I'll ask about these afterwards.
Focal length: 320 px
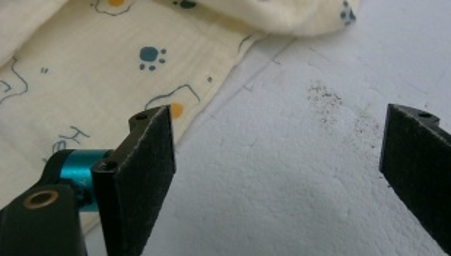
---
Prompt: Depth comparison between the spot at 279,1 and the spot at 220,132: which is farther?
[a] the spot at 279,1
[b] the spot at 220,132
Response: a

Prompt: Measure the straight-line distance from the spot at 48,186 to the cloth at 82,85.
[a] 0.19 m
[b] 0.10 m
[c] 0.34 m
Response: b

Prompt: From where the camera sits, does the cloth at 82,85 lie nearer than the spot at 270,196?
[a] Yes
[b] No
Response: b

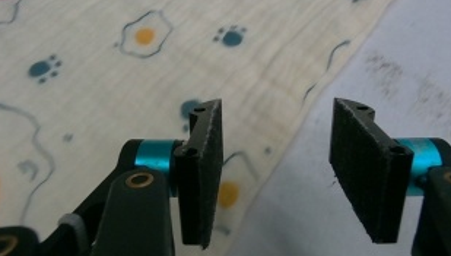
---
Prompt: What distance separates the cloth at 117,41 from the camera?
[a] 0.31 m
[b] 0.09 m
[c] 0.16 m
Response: c

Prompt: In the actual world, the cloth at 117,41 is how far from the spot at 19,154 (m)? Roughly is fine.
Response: 0.07 m

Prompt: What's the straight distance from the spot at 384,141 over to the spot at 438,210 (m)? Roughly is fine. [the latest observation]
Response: 0.02 m

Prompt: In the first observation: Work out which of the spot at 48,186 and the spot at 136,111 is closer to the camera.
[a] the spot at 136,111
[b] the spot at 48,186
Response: b

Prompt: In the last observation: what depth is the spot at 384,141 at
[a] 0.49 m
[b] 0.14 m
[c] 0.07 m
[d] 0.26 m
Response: c

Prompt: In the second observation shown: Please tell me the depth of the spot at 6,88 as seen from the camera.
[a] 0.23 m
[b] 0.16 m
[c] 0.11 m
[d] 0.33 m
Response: b

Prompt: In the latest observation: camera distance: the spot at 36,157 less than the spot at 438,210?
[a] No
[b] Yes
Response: a

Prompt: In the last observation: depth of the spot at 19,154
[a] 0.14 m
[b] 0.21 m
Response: a

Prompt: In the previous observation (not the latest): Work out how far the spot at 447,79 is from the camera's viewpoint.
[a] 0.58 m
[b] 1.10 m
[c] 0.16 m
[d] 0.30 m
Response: c

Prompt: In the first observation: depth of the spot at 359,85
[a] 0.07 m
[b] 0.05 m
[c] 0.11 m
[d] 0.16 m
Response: d

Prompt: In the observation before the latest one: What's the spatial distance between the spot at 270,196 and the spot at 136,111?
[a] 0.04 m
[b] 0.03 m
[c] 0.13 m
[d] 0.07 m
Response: d

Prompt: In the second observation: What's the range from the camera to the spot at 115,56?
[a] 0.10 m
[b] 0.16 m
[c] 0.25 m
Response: b

